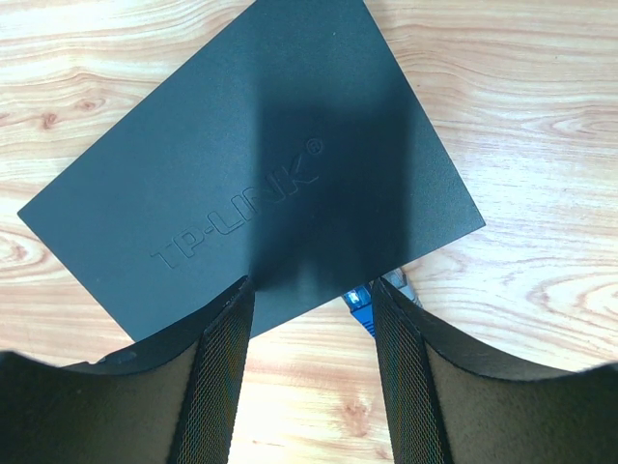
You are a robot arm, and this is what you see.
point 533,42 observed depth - 12.4 centimetres
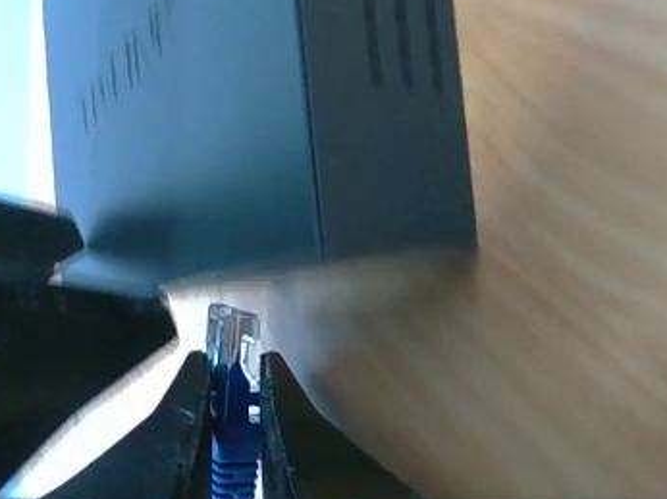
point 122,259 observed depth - 16.5 centimetres
